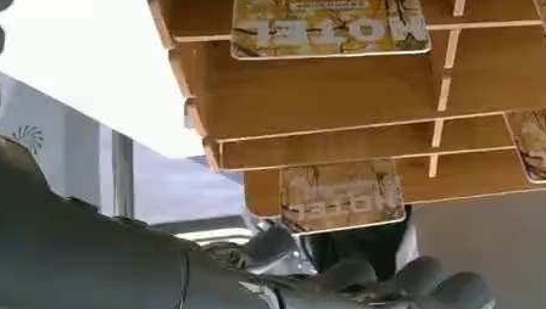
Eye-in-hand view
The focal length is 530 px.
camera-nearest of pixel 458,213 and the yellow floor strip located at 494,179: not in the image
the wooden slotted organizer located at 450,26 distance from lens: 17.4cm
pixel 449,169 depth: 26.2cm
